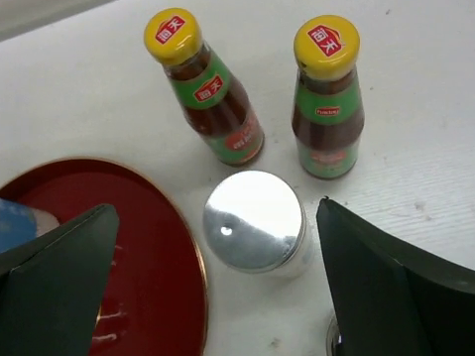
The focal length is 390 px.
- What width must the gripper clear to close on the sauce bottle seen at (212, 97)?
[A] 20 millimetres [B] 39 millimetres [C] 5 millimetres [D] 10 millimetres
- B
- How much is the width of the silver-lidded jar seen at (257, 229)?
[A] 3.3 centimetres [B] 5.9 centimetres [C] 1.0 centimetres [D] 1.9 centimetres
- B
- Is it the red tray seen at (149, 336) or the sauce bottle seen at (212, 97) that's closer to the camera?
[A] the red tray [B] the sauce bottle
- B
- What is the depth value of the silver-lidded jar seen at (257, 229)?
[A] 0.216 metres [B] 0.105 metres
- A
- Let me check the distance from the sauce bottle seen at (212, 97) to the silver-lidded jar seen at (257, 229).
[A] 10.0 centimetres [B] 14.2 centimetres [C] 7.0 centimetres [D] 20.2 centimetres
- A
